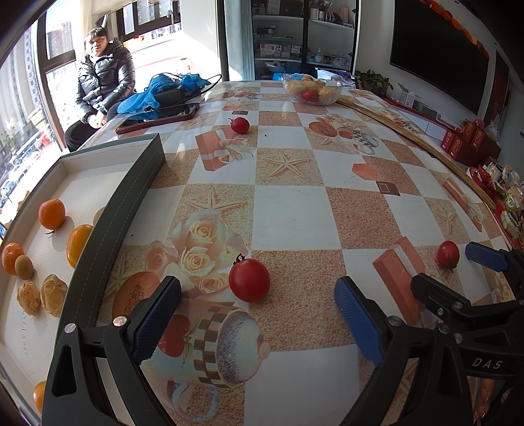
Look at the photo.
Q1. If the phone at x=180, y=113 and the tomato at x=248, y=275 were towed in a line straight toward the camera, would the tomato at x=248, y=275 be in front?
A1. yes

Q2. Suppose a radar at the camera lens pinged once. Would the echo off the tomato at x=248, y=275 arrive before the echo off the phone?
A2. yes

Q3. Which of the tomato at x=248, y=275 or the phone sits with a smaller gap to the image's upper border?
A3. the phone

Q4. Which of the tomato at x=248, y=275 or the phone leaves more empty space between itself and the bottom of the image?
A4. the phone

